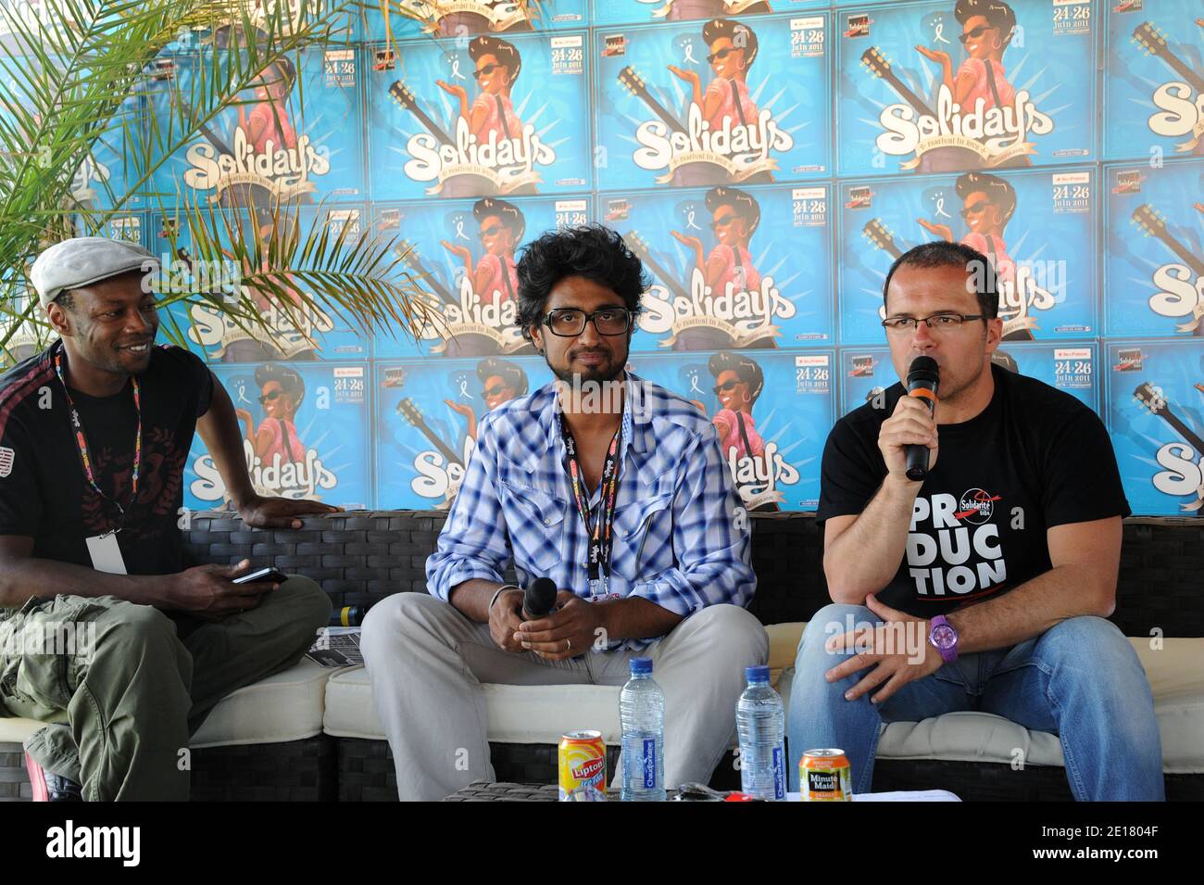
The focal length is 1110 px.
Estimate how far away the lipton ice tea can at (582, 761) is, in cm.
153.0
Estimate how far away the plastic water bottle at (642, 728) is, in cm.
162.4
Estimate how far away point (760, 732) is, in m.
1.77
